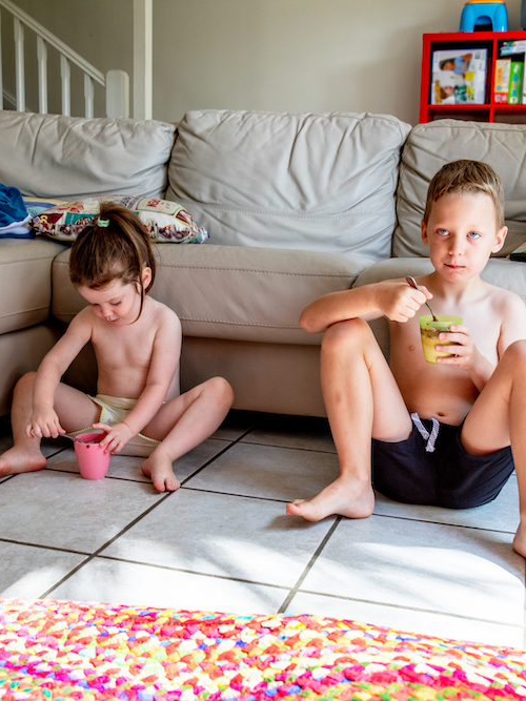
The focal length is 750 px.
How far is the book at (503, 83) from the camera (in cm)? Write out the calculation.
Edges: (503, 57), (500, 103)
True size ≈ 25.1 cm
Size in the image = √((503 - 500)² + (103 - 57)²) = 46 px
Depth = focal length × true size / size in the image = 750 × 25.1 / 46 = 409.2 cm
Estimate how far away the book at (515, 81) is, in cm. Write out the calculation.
Edges: (517, 60), (514, 103)
True size ≈ 23.7 cm
Size in the image = √((517 - 514)² + (103 - 60)²) = 43 px
Depth = focal length × true size / size in the image = 750 × 23.7 / 43 = 413.4 cm
